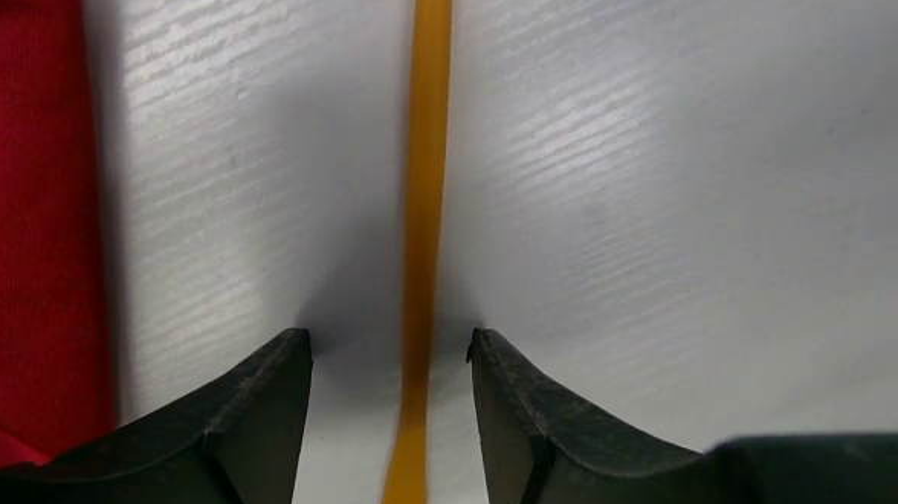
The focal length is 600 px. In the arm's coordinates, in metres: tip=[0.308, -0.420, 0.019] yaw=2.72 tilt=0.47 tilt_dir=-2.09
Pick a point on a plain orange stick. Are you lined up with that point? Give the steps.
Plain orange stick: at (403, 498)
Spot straight below the gripper: (390, 335)
Gap right in the picture ≈ 0.002 m
Gap up in the picture ≈ -0.056 m
Picture right, in the arm's axes = (cos(yaw), sin(yaw)) = (cos(2.72), sin(2.72)) = (-0.912, 0.409)
Picture up, in the arm's axes = (-sin(yaw), cos(yaw)) = (-0.409, -0.912)
Move = gap right · picture right + gap up · picture up = 0.002 · (-0.912, 0.409) + (-0.056) · (-0.409, -0.912) = (0.021, 0.052) m
Goal = tip + move = (0.308, -0.420) + (0.021, 0.052) = (0.329, -0.368) m
Length of the move = √(0.021² + 0.052²) = 0.056 m
Lined up (within 0.02 m)? 0.056 ≥ 0.02, so no
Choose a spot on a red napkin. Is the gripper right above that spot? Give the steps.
Red napkin: at (14, 307)
Spot straight below the gripper: (390, 335)
Gap right in the picture ≈ -0.077 m
Gap up in the picture ≈ 0.020 m
Picture right, in the arm's axes = (cos(yaw), sin(yaw)) = (cos(2.72), sin(2.72)) = (-0.912, 0.409)
Picture up, in the arm's axes = (-sin(yaw), cos(yaw)) = (-0.409, -0.912)
Move = gap right · picture right + gap up · picture up = -0.077 · (-0.912, 0.409) + 0.020 · (-0.409, -0.912) = (0.062, -0.050) m
Goal = tip + move = (0.308, -0.420) + (0.062, -0.050) = (0.370, -0.470) m
Length of the move = √(0.062² + (-0.050)²) = 0.080 m
Lined up (within 0.02 m)? 0.080 ≥ 0.02, so no
